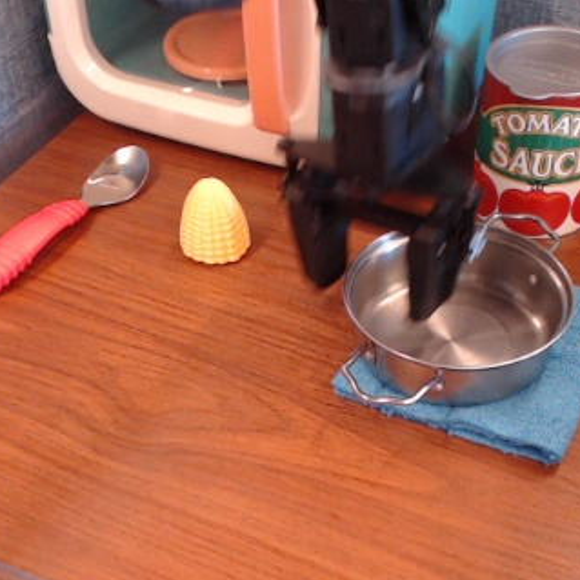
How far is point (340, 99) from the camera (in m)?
0.45
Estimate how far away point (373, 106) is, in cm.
44.3
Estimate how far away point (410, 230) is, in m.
0.47
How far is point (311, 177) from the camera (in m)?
0.49
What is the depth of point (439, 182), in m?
0.46
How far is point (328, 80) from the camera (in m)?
0.44
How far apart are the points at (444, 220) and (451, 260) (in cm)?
3.3
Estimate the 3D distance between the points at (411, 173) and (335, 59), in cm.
5.8
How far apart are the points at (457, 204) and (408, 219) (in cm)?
2.2
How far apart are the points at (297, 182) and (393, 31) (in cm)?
9.2
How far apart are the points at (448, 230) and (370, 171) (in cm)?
4.1
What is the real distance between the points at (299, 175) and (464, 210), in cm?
8.4
